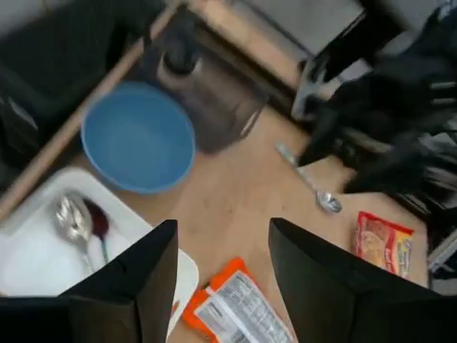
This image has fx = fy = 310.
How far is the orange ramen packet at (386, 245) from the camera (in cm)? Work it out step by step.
True size ≈ 10.6 cm
Endpoints: (355, 233), (409, 254)
Size in pixels = √((409 − 355)² + (254 − 233)²) = 58 px
Distance = focal length × true size / size in pixels = 310 × 10.6 / 58 = 56.7 cm
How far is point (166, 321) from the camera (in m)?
0.08
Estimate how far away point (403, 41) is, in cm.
75.0
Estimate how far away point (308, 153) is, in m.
0.34
